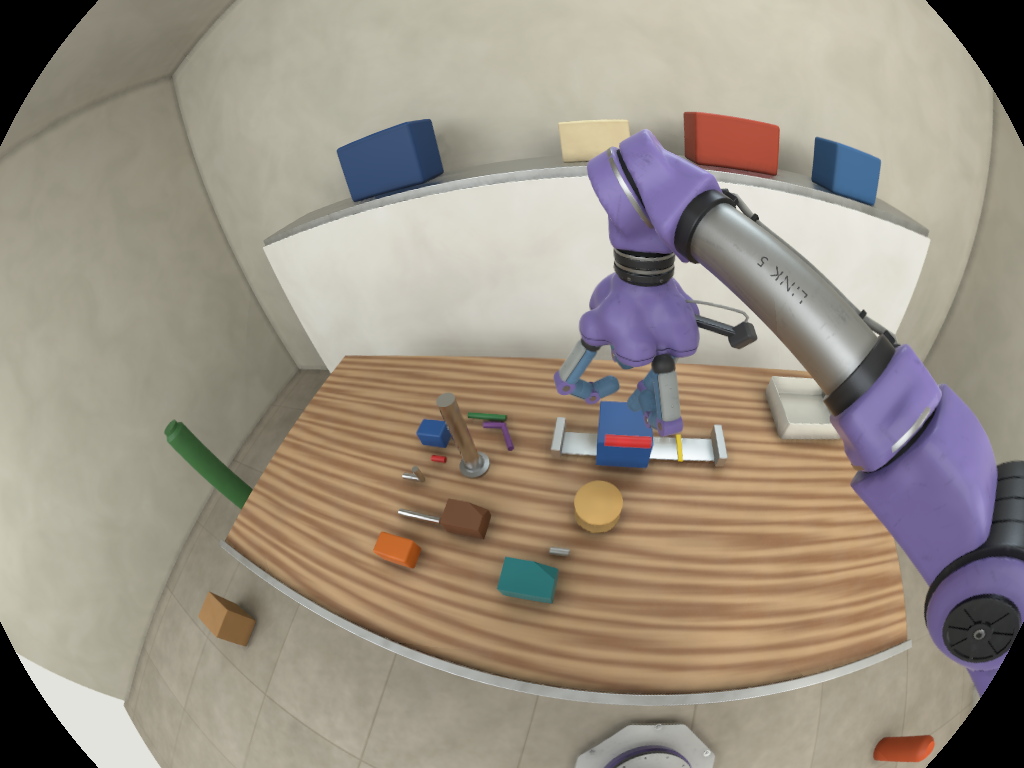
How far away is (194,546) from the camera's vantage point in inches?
56.71

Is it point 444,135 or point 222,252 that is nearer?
point 444,135

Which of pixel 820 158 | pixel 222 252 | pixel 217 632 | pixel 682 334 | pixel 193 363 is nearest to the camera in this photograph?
pixel 682 334

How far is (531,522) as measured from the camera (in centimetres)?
63.1

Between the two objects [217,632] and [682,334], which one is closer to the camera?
[682,334]

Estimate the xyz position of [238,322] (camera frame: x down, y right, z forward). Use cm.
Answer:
(-48.2, -214.2, 203.2)

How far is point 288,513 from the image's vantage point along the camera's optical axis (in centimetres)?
71.1

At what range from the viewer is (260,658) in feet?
3.156

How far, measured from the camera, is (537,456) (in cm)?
74.3

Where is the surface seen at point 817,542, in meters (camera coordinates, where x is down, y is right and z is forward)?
(0.322, 0.621, 0.438)

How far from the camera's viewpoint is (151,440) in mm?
1315

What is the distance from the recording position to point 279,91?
1014 millimetres

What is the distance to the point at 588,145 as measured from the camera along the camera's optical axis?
0.857 m

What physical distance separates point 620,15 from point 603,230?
93.3 centimetres

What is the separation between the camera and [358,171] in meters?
1.039

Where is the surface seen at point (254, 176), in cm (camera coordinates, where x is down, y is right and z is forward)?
(-129.3, -160.5, 140.6)

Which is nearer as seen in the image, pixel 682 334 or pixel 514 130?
pixel 682 334

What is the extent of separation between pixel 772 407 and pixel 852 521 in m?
0.360

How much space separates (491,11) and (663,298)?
145.3 cm

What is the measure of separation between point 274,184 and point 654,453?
7.630 feet

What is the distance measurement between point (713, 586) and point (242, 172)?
2.853 m

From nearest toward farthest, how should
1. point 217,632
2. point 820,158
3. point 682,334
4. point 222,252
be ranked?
1. point 682,334
2. point 820,158
3. point 217,632
4. point 222,252

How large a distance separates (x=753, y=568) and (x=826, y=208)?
1059 mm
